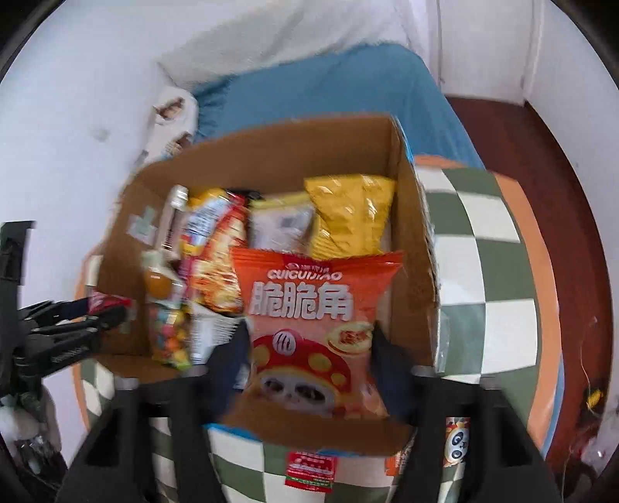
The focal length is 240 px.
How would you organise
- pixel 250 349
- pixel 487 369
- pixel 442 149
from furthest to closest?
pixel 442 149, pixel 487 369, pixel 250 349

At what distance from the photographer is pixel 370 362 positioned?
91 millimetres

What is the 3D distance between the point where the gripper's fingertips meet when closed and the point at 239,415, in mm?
88

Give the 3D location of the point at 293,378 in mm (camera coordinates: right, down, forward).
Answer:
(-7, 51, 96)

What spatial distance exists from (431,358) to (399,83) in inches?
40.61

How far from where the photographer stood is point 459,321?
0.199m

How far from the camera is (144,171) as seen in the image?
0.247 meters

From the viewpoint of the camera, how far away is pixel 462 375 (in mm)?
185

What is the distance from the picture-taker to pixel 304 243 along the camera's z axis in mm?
228

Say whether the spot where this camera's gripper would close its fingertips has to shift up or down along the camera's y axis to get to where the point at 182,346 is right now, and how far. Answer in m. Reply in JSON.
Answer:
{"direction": "down", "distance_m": 0.066}

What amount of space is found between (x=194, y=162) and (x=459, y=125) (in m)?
0.845

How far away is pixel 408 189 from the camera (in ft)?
0.544

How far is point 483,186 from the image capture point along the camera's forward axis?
26.1cm

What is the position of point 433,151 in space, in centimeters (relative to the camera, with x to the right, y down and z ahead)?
(37.8, -33.3, 60.0)

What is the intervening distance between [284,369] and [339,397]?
0.028 metres

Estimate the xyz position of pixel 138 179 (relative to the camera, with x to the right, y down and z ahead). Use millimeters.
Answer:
(-236, -113, 255)

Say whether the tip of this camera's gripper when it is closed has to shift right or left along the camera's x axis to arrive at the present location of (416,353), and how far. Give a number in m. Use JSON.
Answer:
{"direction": "right", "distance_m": 0.068}

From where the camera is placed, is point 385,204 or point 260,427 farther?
point 385,204

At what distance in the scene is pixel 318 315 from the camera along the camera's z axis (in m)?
0.093

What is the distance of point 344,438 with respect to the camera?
0.115 metres

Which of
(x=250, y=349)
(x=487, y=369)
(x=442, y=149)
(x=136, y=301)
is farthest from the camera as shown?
(x=442, y=149)

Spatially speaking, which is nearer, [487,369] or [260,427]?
[260,427]

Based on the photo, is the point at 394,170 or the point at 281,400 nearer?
the point at 281,400

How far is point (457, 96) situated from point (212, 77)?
1712mm

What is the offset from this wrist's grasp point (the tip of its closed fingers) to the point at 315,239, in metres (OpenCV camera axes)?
(0.006, -0.057, 0.104)

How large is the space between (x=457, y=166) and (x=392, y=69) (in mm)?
861

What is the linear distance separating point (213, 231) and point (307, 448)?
0.231 meters
